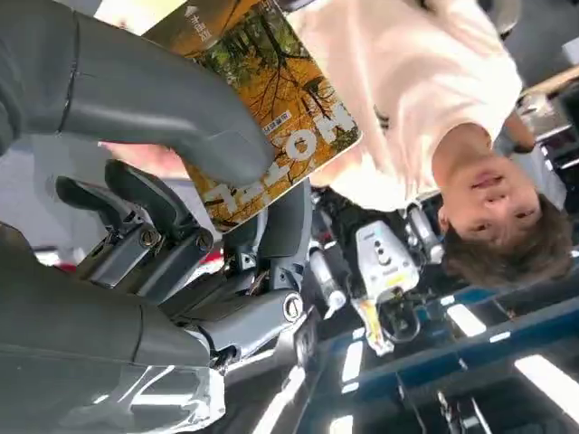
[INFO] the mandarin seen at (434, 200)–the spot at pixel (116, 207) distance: Not found
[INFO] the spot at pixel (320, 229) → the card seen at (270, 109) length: 206 centimetres
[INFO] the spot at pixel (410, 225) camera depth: 219 centimetres
